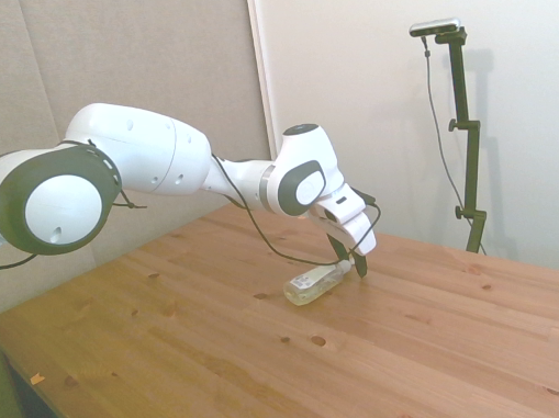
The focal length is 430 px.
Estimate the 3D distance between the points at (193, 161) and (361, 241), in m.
0.368
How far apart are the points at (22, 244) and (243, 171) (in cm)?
42.1
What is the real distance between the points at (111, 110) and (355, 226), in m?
0.461
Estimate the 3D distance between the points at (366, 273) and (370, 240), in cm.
12.4
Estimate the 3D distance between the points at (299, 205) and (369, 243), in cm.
16.7
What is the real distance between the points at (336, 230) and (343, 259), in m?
0.123
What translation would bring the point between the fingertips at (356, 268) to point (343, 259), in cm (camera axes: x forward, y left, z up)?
2.1, 2.6, 1.4
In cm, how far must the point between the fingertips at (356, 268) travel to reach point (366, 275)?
4.2
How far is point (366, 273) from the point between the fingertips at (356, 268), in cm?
4.4
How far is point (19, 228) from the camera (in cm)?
40.1
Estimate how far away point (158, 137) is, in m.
0.543
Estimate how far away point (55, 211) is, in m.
0.410
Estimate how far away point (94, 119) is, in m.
0.506
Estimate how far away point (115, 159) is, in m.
0.509
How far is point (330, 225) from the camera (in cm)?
88.0
